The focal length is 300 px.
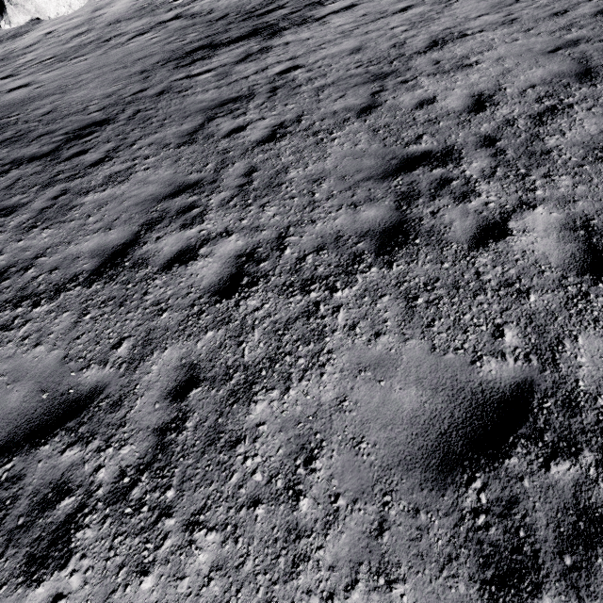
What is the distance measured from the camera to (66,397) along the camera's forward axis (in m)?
3.22

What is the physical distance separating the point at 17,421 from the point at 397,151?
21.0 ft

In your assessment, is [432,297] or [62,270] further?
[62,270]

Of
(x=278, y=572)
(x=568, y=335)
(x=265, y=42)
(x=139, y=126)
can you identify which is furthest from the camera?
(x=265, y=42)

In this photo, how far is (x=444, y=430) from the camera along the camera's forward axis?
8.14 feet

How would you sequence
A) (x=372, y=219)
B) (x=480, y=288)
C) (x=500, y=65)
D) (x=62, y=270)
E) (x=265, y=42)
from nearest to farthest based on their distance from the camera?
(x=480, y=288) < (x=372, y=219) < (x=62, y=270) < (x=500, y=65) < (x=265, y=42)

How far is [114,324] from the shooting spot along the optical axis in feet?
12.3

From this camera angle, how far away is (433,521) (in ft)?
7.03

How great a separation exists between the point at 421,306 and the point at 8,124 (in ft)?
46.8

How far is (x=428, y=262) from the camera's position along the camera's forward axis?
3604 mm

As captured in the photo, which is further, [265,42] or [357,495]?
[265,42]

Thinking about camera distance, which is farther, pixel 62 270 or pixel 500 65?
pixel 500 65

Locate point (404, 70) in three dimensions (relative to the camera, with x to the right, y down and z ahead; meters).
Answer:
(2.56, -5.74, 7.48)

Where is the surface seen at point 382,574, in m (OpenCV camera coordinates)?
(0.55, 1.83, 2.02)

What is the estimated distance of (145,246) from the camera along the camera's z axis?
468 cm

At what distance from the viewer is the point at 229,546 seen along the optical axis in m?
2.23

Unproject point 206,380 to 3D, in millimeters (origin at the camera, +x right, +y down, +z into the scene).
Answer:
(-972, 807, 3094)

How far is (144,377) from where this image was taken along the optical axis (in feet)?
10.6

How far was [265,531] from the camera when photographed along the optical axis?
7.39ft

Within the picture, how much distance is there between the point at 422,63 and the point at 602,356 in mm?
8100

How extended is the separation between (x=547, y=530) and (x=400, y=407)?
3.84ft

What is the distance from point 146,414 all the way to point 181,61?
44.1ft

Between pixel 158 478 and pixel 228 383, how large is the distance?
955 mm
